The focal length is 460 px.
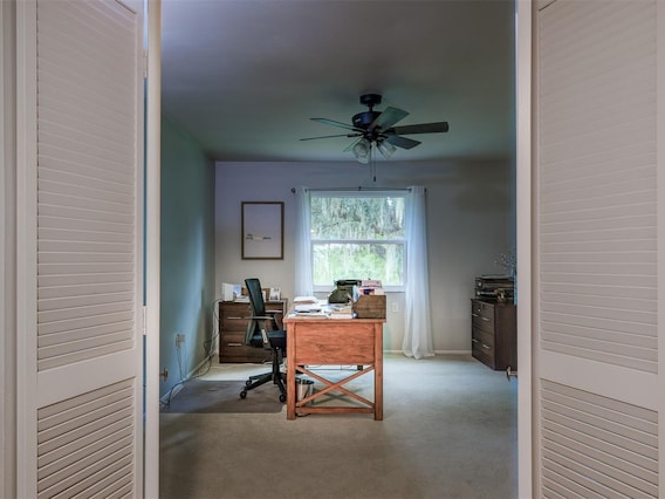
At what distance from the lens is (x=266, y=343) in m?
4.12

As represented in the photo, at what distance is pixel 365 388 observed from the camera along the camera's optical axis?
423 centimetres

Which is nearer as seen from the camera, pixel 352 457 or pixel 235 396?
pixel 352 457

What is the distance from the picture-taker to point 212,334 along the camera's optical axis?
549cm

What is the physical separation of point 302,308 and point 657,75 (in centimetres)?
303

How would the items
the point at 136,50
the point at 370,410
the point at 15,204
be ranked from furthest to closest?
the point at 370,410, the point at 136,50, the point at 15,204

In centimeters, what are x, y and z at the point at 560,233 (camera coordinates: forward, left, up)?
(133, -67, 5)

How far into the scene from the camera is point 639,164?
1.13 meters

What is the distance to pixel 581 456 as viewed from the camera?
1.28 m

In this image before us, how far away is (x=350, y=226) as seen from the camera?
19.2 feet

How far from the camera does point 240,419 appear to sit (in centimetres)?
346

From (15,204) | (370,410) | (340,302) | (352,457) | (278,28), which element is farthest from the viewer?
(340,302)

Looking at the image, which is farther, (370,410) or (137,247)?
(370,410)

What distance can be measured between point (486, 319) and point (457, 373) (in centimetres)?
72

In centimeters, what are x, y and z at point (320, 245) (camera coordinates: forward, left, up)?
(585, 15, 5)

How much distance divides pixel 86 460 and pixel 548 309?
1.42 m

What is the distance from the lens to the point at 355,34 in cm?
241

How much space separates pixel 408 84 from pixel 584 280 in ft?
7.31

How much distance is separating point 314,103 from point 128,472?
2772 millimetres

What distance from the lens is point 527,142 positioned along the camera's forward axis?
141cm

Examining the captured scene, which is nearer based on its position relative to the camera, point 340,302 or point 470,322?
point 340,302

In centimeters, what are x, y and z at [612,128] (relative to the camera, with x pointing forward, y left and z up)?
(119, -73, 32)

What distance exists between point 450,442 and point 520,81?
239 centimetres
